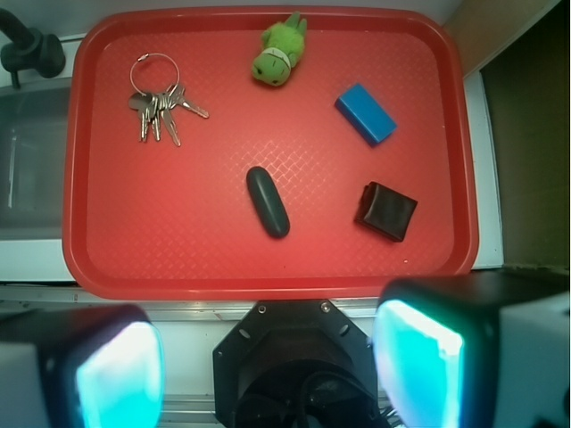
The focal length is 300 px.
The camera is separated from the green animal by 27 centimetres.
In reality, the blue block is 3 centimetres wide.
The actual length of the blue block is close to 6 centimetres.
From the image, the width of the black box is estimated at 5 centimetres.
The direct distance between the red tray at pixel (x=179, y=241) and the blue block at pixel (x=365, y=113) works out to 22 centimetres.
